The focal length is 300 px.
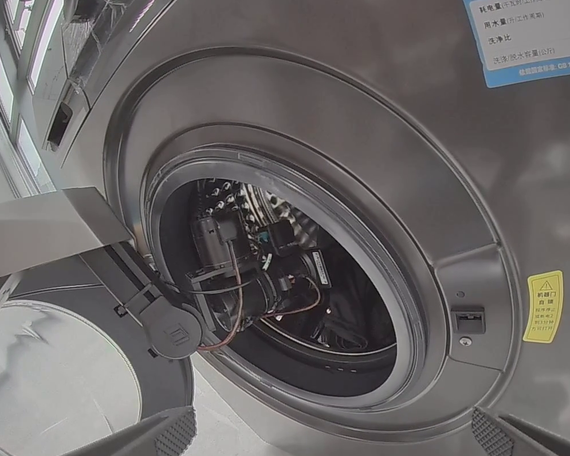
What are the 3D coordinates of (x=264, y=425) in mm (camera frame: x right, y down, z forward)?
(-52, 396, 525)

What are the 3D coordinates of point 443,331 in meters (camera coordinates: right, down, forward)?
(0.110, 0.072, 0.182)

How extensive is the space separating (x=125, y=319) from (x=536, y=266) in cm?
44.6

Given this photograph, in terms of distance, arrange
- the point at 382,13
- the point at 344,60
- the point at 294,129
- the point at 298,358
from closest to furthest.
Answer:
the point at 382,13 < the point at 344,60 < the point at 294,129 < the point at 298,358

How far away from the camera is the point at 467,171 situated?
0.123 m

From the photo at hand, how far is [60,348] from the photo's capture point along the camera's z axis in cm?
30.5

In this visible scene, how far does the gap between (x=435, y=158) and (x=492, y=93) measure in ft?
0.134

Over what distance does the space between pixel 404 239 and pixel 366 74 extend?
96 millimetres

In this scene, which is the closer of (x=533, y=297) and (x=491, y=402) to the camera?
(x=533, y=297)

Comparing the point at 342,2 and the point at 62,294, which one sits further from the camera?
the point at 62,294

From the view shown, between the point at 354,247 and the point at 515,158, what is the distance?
0.107 meters

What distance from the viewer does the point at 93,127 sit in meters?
0.283

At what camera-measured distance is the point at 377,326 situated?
1.174 feet

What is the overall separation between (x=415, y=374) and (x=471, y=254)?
13.1cm

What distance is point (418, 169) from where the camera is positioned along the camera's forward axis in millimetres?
140

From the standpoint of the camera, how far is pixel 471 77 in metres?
0.102

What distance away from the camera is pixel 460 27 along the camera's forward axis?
9.5cm

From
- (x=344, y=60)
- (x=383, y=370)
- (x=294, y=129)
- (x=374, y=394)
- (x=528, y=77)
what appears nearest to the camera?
(x=528, y=77)

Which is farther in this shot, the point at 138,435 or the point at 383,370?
the point at 383,370

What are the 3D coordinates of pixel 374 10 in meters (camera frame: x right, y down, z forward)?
(0.036, -0.096, 0.110)

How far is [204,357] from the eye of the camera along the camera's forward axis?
0.461 metres

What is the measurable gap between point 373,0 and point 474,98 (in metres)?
0.060

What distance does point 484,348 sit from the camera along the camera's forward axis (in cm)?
16.5
